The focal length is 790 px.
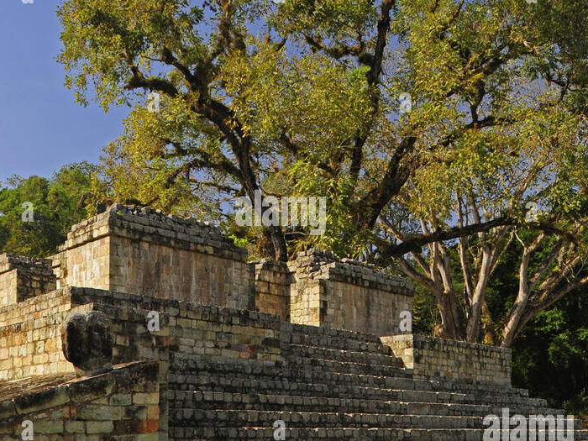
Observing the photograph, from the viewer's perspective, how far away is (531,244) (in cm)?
2402

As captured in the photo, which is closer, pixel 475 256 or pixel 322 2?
pixel 322 2

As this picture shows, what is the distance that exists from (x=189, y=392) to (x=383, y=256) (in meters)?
12.5

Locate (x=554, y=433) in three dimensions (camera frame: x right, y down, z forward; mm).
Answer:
(4971, 4056, 15005)

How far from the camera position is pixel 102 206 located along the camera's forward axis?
109ft

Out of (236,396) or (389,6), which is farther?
(389,6)

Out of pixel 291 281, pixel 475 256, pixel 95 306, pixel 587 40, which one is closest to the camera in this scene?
pixel 95 306

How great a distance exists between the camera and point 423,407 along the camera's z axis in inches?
502

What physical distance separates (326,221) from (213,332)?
736cm

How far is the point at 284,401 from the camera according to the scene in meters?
10.3

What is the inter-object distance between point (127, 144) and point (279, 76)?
4.83 meters

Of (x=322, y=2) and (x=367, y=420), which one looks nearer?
(x=367, y=420)

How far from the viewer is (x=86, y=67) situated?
743 inches

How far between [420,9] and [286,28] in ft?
11.7

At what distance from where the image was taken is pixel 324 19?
65.9 feet

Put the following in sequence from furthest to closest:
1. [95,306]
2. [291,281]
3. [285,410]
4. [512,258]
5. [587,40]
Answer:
[512,258], [587,40], [291,281], [285,410], [95,306]

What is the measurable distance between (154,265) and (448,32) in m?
11.6

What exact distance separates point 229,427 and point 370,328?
24.2ft

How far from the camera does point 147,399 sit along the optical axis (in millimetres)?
6970

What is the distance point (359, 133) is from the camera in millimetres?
19381

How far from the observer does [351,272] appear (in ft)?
50.7

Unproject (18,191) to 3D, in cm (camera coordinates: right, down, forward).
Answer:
(-1472, -156, 4201)

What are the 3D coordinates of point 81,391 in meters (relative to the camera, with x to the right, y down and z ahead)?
(-1.78, 1.43, 6.53)
